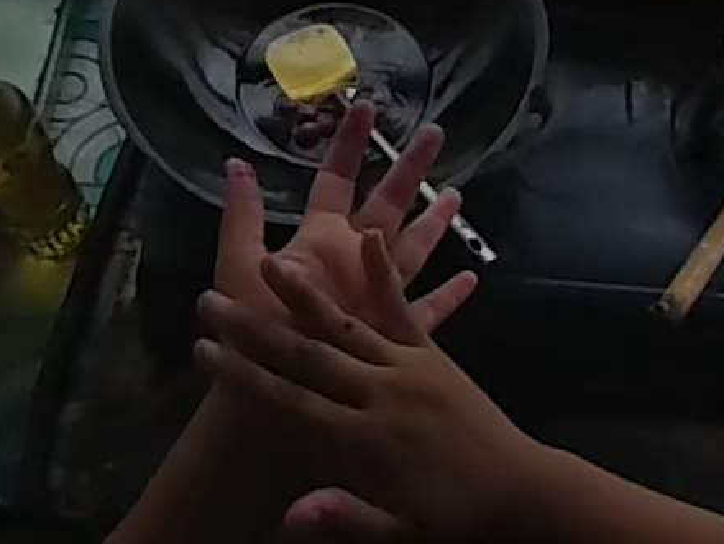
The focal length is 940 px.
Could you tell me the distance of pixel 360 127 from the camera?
0.46m

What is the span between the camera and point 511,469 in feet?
1.31

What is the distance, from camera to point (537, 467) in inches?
15.99

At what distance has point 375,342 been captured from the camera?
407 mm

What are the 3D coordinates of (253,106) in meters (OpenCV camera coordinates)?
(-0.096, -0.147, 0.827)

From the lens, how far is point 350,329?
40.5 cm

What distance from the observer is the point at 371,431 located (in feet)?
1.26

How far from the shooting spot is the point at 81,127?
38.32 inches

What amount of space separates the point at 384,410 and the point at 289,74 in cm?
50.8

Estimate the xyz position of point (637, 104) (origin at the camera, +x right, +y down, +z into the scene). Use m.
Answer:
(0.251, -0.153, 0.849)

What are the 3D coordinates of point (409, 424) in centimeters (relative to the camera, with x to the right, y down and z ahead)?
(2.0, 6.3, 39.0)

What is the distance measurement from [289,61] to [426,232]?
16.32 inches

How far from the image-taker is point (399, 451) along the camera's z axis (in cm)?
38.5

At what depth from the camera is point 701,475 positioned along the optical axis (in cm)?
81.1
